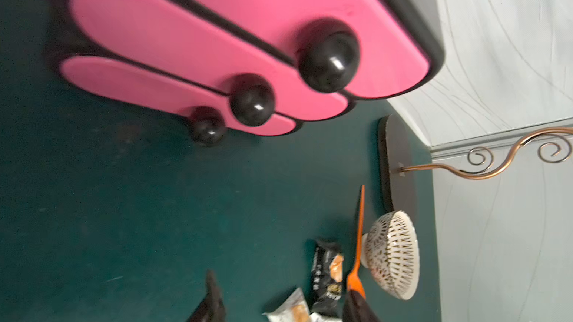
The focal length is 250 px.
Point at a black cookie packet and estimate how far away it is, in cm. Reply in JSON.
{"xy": [327, 267], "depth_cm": 29.5}
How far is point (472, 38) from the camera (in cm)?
43.7
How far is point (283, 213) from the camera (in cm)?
27.5
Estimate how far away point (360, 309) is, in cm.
8.2
